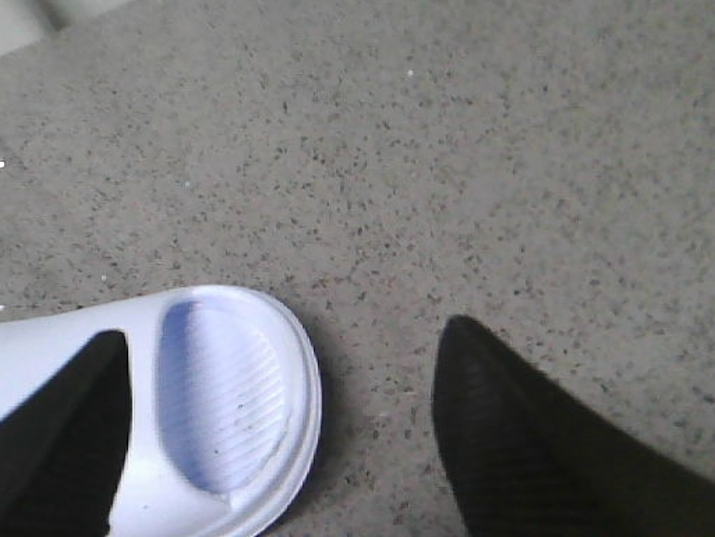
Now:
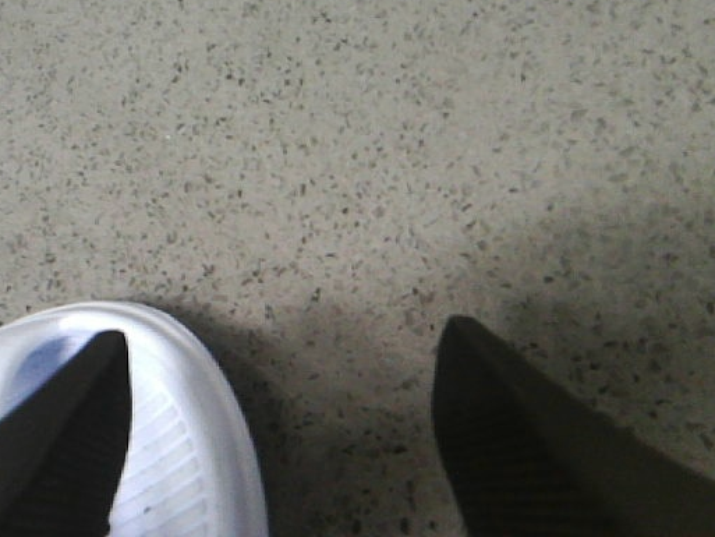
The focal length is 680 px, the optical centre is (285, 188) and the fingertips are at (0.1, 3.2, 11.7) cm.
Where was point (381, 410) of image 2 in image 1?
[398, 366]
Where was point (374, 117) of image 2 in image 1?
[412, 189]
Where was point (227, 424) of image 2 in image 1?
[306, 366]
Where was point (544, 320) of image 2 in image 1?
[510, 315]
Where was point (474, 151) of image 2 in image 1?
[477, 214]
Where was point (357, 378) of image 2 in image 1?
[385, 346]
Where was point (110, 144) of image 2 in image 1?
[226, 196]
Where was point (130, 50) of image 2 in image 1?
[246, 137]
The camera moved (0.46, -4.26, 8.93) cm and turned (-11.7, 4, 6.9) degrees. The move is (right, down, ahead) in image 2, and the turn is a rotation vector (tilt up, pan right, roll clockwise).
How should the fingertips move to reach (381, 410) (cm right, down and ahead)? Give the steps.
Same point in image 1: (398, 366)
Lens distortion: small
With the camera's turn undone = (398, 366) rotated by (11.7, -4, -6.9) degrees = (359, 211)
Parallax in y = 211 - 410 = -199 px
Pixels from centre = 211 - 188 = 23 px
Depth = (focal length * move down - pixels from centre * move ahead) / parallax = (680 * (-4.26) - 23 * 8.93) / (-199) = (-2896.8 - 205.39) / (-199) = -3102.19 / (-199) = 15.6 cm
Right of the camera = (x - centre x) * depth / focal length = (381 - 285) * 15.6 / 680 = 2.2 cm
Down from the camera = (y - centre y) * depth / focal length = (410 - 188) * 15.6 / 680 = 5.1 cm
Offset = (right, down, depth) - fingertips = (2.2, 5.1, 15.6) - (0.1, 3.2, 11.7) = (2.1, 1.9, 3.9) cm
Between the fingers? no
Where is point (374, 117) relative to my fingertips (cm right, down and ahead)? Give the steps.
Same point in image 1: (412, 189)
Lens distortion: small
With the camera's turn undone = (412, 189) rotated by (11.7, -4, -6.9) degrees = (356, 36)
Parallax in y = 36 - 117 = -81 px
Pixels from centre = 36 - 188 = -152 px
Depth = (focal length * move down - pixels from centre * move ahead) / parallax = (680 * (-4.26) - (-152) * 8.93) / (-81) = (-2896.8 - (-1357.36)) / (-81) = -1539.44 / (-81) = 19.0 cm
Right of the camera = (x - centre x) * depth / focal length = (374 - 285) * 19.0 / 680 = 2.5 cm
Down from the camera = (y - centre y) * depth / focal length = (117 - 188) * 19.0 / 680 = -2.0 cm
Offset = (right, down, depth) - fingertips = (2.5, -2.0, 19.0) - (0.1, 3.2, 11.7) = (2.4, -5.2, 7.3) cm
Between the fingers? no
